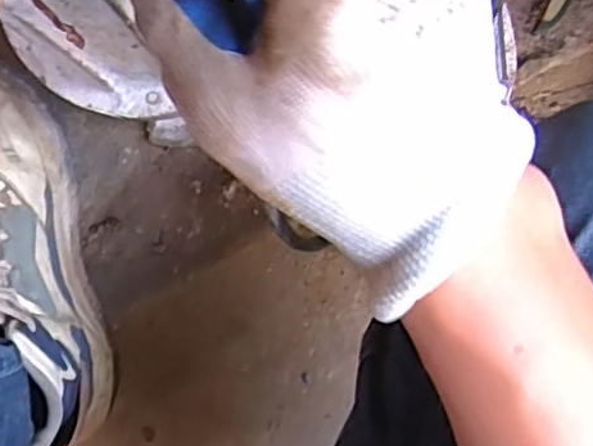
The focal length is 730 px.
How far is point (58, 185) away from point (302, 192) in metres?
0.372

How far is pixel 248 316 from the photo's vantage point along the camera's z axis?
0.633 m

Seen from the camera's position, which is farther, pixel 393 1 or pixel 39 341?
pixel 39 341

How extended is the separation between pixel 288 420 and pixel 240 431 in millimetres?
42

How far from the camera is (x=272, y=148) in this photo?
179 mm

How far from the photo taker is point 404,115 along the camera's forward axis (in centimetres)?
17.6

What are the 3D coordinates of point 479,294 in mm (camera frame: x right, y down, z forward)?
(48, 19, 193)

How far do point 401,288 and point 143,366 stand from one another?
0.481 metres

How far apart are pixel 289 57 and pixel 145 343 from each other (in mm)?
502

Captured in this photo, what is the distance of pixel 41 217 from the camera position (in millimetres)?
495

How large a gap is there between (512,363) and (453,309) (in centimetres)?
2.1

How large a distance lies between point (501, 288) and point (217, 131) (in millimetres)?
85

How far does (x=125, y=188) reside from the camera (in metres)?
0.560

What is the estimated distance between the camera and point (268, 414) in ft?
2.083

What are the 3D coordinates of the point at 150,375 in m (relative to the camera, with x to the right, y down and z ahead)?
(-0.125, 0.131, 0.632)

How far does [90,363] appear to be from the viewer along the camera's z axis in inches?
19.86

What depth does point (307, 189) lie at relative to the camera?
7.27 inches

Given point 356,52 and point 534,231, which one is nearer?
point 356,52

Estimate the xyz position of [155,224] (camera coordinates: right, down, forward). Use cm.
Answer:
(-10.8, 0.1, 56.1)

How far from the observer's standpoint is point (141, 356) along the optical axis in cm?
63.0

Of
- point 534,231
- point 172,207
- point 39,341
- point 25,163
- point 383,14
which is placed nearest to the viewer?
point 383,14

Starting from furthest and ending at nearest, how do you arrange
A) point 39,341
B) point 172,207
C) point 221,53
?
point 172,207, point 39,341, point 221,53

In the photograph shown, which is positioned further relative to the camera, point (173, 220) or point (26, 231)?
point (173, 220)
